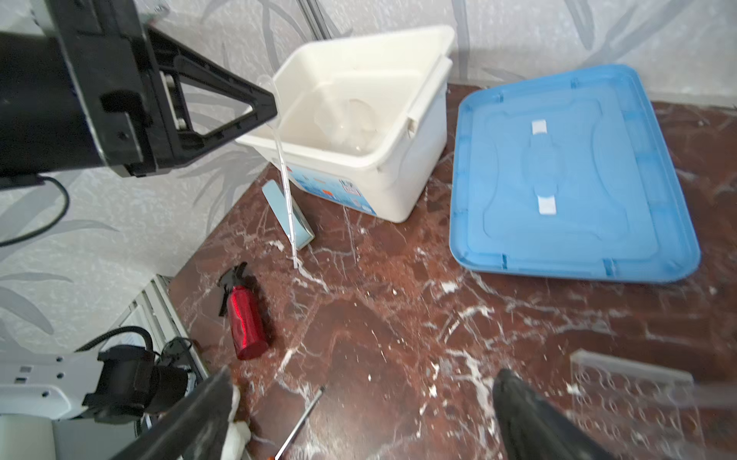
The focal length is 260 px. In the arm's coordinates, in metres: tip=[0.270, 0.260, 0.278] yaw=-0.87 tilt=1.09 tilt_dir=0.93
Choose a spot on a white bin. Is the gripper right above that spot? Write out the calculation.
White bin: at (398, 179)
Going straight down, the gripper lands at: (447, 400)
Error right in the image ~ -0.008 m
Error up in the image ~ 0.239 m
Image right, in the arm's axes = (cos(yaw), sin(yaw)) = (cos(-0.87), sin(-0.87)) = (0.645, -0.764)
Image up, in the arm's axes = (-sin(yaw), cos(yaw)) = (0.764, 0.645)
Move = error right * image right + error up * image up = -0.008 * (0.645, -0.764) + 0.239 * (0.764, 0.645) = (0.177, 0.160) m
New position = tip + move = (0.270, 0.260) + (0.177, 0.160) = (0.447, 0.420) m
Length of the move = sqrt(0.177**2 + 0.160**2) = 0.239 m
Lined up (within 0.02 m)? 0.239 >= 0.02, so no
